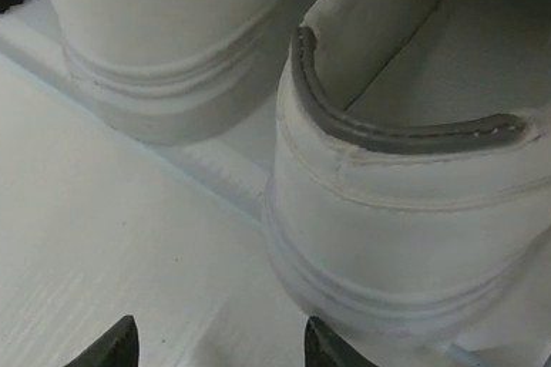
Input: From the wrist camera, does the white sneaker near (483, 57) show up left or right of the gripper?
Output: From what I can see, right.
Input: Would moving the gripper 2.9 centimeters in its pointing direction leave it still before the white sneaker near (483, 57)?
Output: yes
